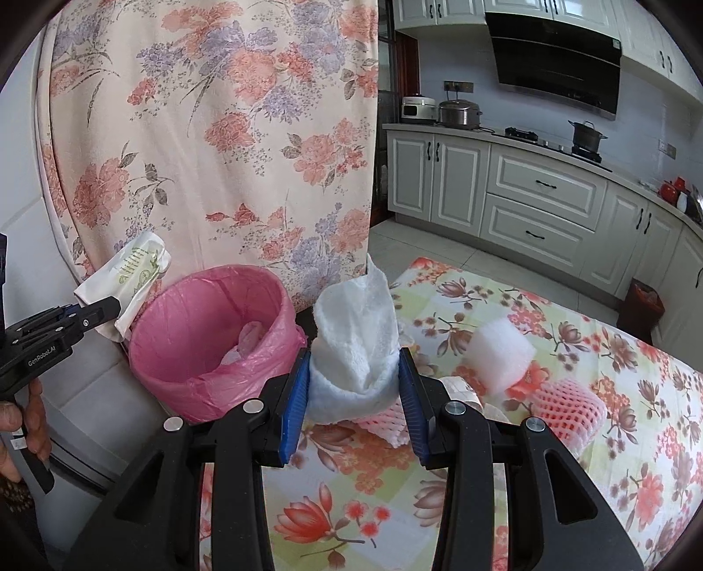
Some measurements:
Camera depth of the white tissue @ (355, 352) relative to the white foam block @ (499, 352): closer.
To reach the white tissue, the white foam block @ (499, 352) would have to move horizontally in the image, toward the left.
